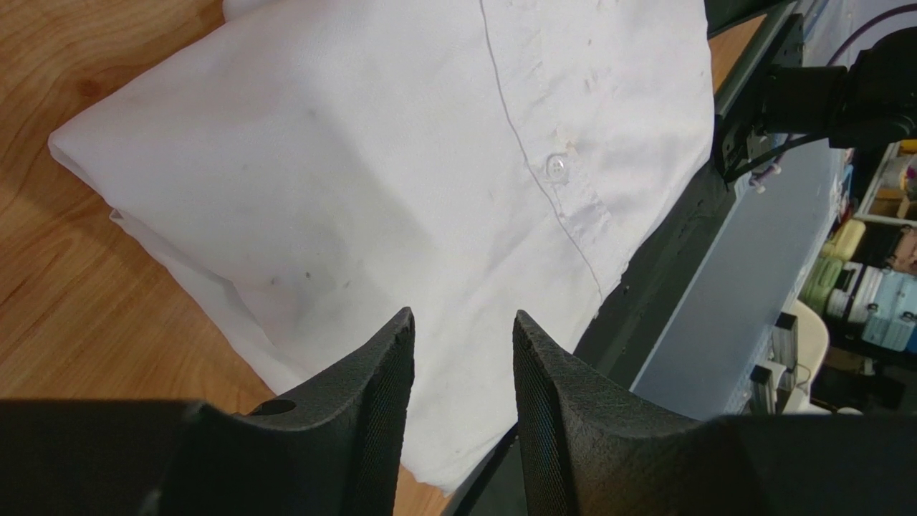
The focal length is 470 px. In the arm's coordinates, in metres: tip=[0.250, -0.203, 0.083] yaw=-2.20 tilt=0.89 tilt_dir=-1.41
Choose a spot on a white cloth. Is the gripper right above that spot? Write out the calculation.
White cloth: pixel (313, 162)
Spot straight below the gripper: (398, 289)
Offset right in the picture ≈ -0.031 m
Offset up in the picture ≈ 0.049 m
Picture right, in the arm's axes = (cos(yaw), sin(yaw)) = (cos(-2.20), sin(-2.20)) = (-0.589, -0.808)
Picture up, in the arm's axes = (-sin(yaw), cos(yaw)) = (0.808, -0.589)
Move = offset right × picture right + offset up × picture up = -0.031 × (-0.589, -0.808) + 0.049 × (0.808, -0.589) = (0.058, -0.004) m
Goal = tip + move = (0.250, -0.203) + (0.058, -0.004) = (0.308, -0.207) m
Distance to move = √(0.058² + (-0.004)²) = 0.058 m
Lined up (within 0.02 m)? 0.058 ≥ 0.02, so no
